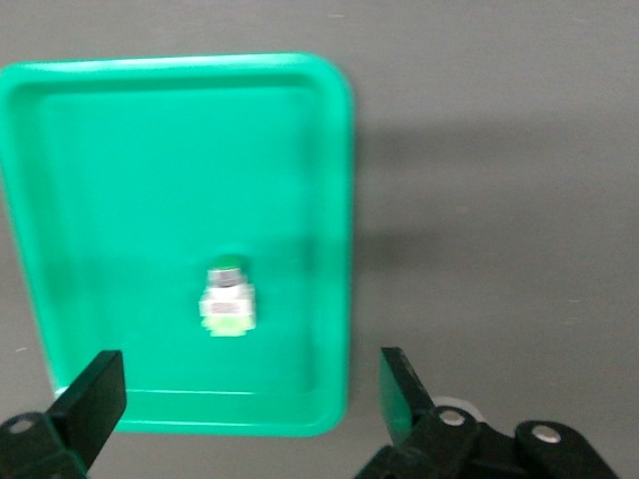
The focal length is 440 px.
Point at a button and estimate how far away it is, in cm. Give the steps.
Pixel: (227, 304)
Opposite edges: (227, 255), (227, 336)
Span in the image = 336 - 255 = 81 px
Physical span ≈ 6.7 cm
Depth = focal length * physical span / span in the image = 440 * 6.7 / 81 = 36.4 cm
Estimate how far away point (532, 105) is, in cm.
31.8
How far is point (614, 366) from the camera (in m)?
0.385
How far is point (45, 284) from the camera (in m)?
0.364
